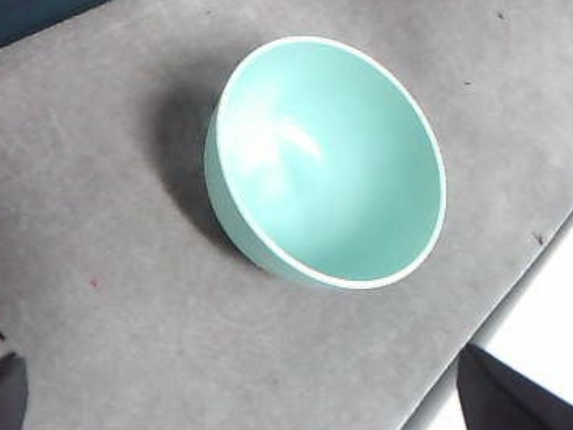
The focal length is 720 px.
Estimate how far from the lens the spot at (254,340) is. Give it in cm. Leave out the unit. 33.7
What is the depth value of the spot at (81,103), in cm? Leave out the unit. 32.8
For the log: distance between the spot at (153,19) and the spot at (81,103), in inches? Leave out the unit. 2.5
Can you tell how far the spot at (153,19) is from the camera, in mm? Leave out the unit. 361
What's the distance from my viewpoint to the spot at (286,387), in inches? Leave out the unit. 13.3
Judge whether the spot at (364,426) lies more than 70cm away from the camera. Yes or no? no
